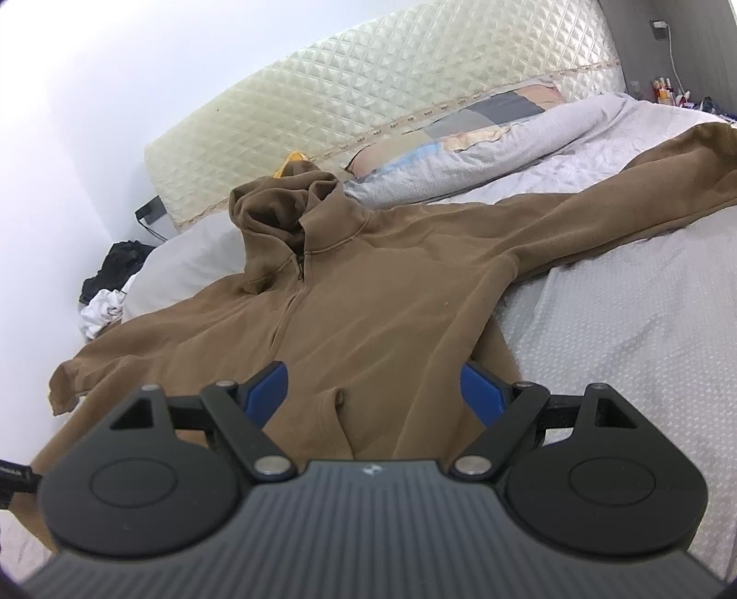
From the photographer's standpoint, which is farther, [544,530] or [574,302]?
[574,302]

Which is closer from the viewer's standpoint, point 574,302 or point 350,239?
point 574,302

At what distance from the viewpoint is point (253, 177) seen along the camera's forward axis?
3.294 feet

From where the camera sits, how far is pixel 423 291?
379mm

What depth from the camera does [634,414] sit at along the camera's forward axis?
0.065m

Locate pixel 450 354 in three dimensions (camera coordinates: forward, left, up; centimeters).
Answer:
(24.4, -5.5, -4.5)

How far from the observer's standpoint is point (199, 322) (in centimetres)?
54.0

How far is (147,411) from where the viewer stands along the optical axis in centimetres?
7.4

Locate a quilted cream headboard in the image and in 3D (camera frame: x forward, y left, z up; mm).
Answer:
(369, 92), at (889, 18, 590)

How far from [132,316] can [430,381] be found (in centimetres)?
89.2

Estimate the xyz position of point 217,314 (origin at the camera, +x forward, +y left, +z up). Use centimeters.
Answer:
(56.8, 28.2, -3.7)

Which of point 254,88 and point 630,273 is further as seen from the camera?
point 254,88

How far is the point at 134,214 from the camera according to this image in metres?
1.133

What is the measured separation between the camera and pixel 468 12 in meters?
0.761

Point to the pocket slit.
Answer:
(339, 406)

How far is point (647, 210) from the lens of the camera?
0.296 m

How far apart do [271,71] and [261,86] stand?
54mm

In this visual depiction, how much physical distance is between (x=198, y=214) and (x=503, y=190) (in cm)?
99.6

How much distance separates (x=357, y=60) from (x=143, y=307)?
3.027 ft
